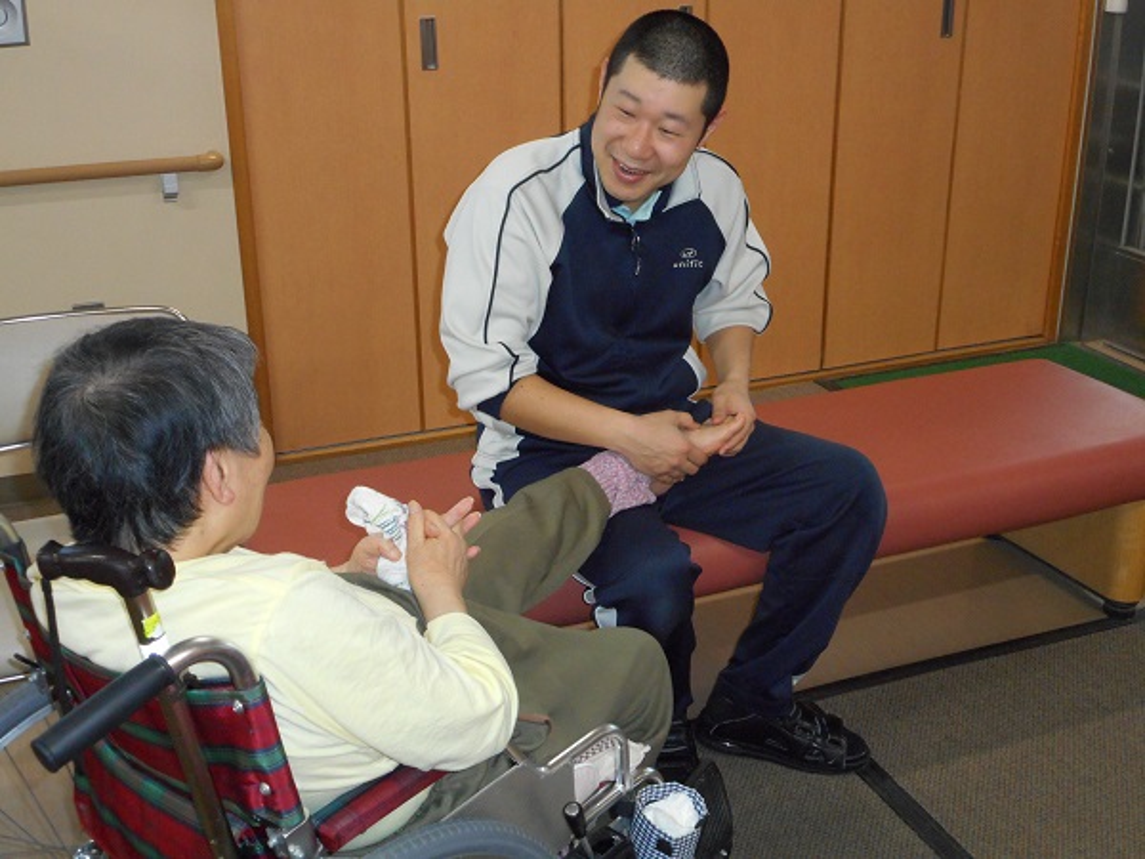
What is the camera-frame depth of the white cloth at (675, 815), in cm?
165.4
